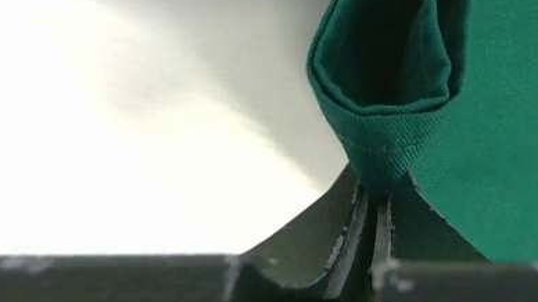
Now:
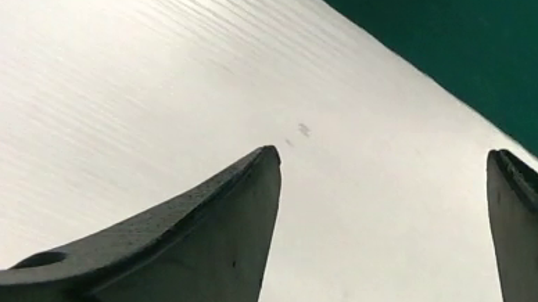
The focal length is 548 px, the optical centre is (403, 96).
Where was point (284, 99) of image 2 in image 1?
out of view
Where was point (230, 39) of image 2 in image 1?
out of view
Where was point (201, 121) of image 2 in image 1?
out of view
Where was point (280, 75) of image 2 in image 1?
out of view
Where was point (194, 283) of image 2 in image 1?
on the gripper
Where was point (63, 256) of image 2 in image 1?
on the gripper
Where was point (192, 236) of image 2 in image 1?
on the gripper
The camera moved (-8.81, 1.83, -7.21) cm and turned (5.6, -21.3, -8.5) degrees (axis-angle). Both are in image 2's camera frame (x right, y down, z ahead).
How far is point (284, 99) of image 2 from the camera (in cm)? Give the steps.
In image 1: out of view, so can't triangulate
Depth ≈ 26.1 cm
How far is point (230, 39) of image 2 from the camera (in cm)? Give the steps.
In image 1: out of view, so can't triangulate
Depth ≈ 24.3 cm
